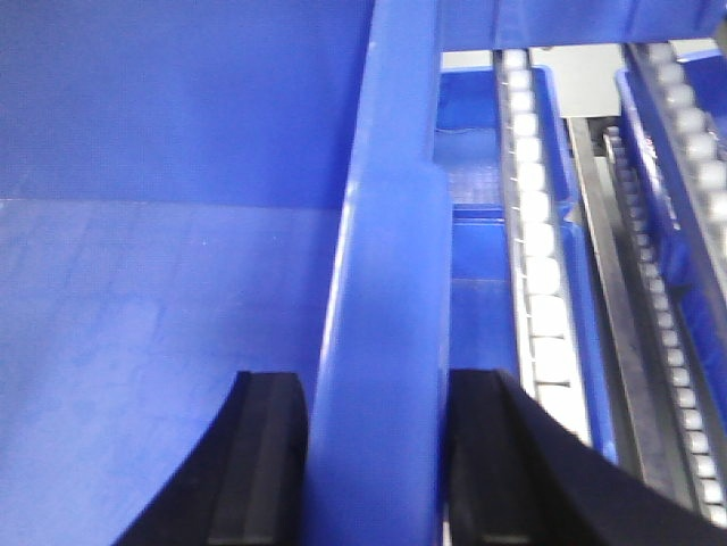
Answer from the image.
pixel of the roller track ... (540, 262)
